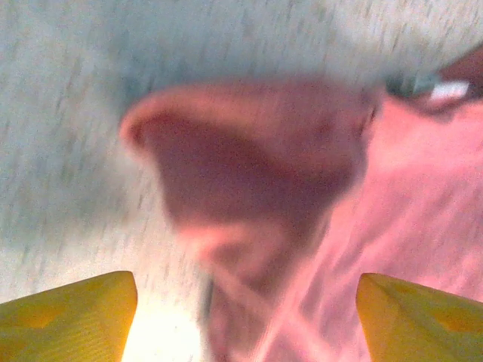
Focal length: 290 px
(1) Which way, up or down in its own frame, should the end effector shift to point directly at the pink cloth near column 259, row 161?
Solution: Up.
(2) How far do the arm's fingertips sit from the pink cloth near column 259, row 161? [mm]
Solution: Approx. 46 mm.
